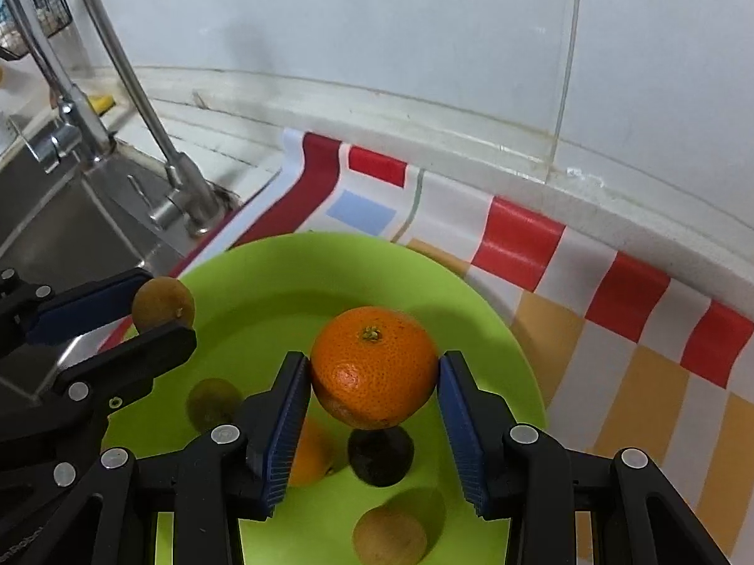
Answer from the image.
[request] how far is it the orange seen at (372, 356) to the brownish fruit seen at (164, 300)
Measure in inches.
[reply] 3.1 inches.
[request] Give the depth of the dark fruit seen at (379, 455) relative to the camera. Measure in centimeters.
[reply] 12.7 centimeters.
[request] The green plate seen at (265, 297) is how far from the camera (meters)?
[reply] 0.196 meters.
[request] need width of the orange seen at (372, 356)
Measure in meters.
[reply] 0.038 meters.
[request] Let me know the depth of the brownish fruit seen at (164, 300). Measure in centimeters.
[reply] 12.7 centimeters.
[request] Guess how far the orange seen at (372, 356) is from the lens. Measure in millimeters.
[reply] 108 millimeters.
